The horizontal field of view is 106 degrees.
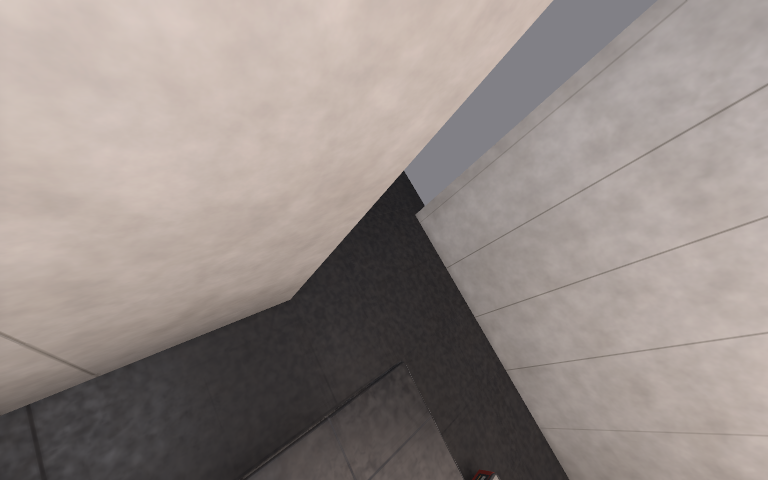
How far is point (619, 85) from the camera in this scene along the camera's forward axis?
1.682 m

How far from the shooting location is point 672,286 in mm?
1726

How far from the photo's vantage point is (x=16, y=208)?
1.330 feet

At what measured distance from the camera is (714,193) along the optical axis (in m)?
1.516

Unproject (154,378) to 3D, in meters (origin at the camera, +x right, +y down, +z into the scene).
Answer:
(-1.173, 0.708, 1.477)

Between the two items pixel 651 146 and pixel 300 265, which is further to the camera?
pixel 651 146

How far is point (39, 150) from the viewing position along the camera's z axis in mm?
352

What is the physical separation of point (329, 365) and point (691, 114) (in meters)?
2.513

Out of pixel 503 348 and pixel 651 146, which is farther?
pixel 503 348

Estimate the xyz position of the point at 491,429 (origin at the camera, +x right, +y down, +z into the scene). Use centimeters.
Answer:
(87.7, 154.6, 235.8)

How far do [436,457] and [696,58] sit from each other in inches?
89.08

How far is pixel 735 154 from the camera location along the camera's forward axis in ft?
4.709

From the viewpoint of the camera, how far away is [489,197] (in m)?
2.433

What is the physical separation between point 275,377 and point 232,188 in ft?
5.004

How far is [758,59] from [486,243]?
170.6cm

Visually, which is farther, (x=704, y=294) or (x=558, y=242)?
(x=558, y=242)

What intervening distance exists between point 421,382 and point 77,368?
1.945 metres

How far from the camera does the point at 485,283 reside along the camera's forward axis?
2666 mm

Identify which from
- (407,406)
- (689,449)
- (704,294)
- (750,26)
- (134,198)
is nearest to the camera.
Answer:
(134,198)

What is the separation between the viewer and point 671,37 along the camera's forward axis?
1.494m

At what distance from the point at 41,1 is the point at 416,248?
2711 mm

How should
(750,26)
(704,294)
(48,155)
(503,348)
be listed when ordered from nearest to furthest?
1. (48,155)
2. (750,26)
3. (704,294)
4. (503,348)

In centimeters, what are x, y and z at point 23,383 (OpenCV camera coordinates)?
(-124.7, 49.6, 100.0)
